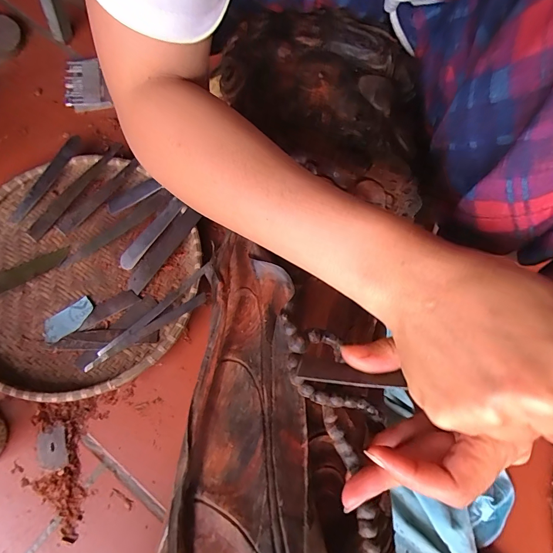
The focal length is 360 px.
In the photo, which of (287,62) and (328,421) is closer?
(328,421)

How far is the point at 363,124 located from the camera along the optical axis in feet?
0.964

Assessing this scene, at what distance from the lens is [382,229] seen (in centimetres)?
18.4

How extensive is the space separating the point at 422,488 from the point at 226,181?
7.58 inches

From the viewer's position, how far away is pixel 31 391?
439 mm

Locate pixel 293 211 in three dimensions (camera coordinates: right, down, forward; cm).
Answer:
(1.0, -3.6, 20.1)

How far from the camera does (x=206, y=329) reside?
49.2 cm

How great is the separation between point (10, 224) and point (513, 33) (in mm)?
607

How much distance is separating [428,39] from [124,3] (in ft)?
0.936

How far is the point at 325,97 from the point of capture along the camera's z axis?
0.304 metres

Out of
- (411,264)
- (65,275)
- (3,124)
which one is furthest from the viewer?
(3,124)

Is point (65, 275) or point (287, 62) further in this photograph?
point (65, 275)

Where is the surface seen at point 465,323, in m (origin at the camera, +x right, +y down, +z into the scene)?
(0.081, 0.020, 0.156)

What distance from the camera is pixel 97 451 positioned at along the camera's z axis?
1.493ft

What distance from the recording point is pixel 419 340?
17.0 centimetres

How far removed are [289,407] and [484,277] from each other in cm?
13.0

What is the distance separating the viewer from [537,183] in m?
0.173

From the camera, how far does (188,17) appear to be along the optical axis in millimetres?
204

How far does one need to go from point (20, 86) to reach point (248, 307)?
0.617 metres

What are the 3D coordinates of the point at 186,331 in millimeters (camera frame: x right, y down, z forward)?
(-122, 75, 488)

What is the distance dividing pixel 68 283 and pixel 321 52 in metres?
0.435

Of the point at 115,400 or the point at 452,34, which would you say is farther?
the point at 115,400

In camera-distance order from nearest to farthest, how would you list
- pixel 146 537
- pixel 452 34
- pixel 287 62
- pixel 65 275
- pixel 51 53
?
pixel 452 34 < pixel 287 62 < pixel 146 537 < pixel 65 275 < pixel 51 53
